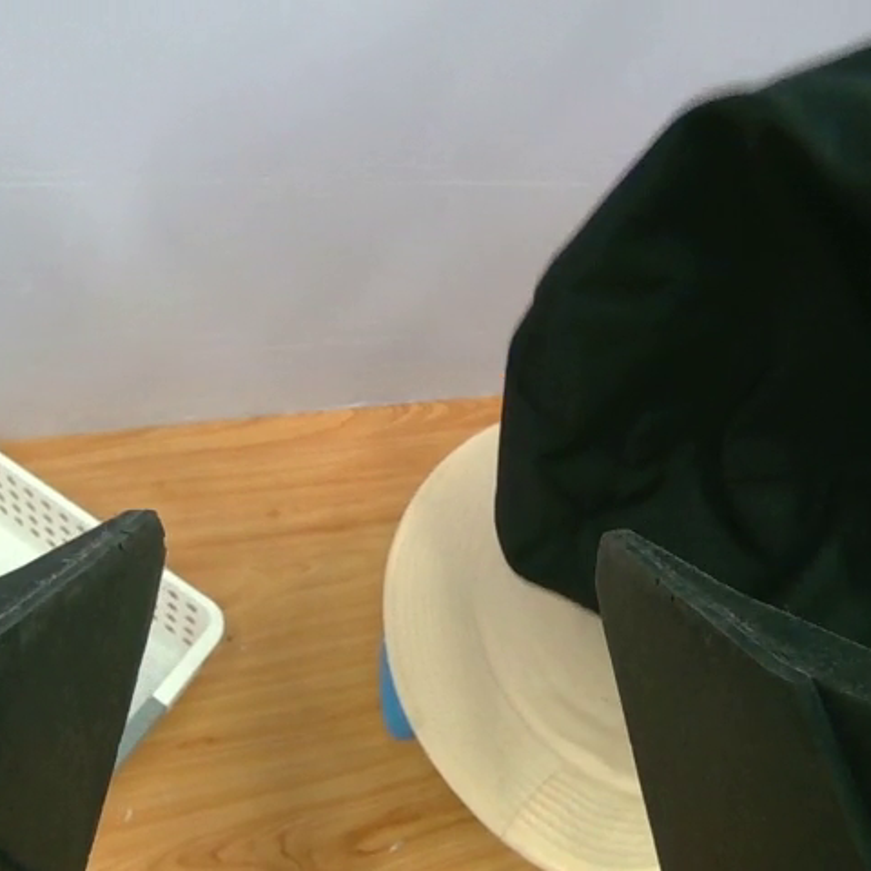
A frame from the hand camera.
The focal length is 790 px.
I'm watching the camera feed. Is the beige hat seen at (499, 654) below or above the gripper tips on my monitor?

below

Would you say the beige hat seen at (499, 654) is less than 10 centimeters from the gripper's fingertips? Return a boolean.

false

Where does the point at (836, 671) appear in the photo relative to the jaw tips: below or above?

below

